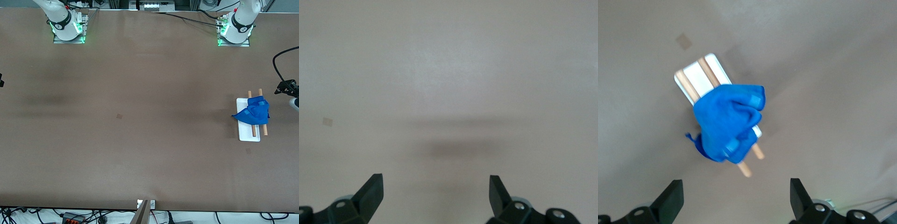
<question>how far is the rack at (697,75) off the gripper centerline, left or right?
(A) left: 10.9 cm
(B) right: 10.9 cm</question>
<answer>A</answer>
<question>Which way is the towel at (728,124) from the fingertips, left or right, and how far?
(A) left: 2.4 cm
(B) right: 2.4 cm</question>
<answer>A</answer>
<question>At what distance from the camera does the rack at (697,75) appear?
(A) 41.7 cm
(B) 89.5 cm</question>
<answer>A</answer>
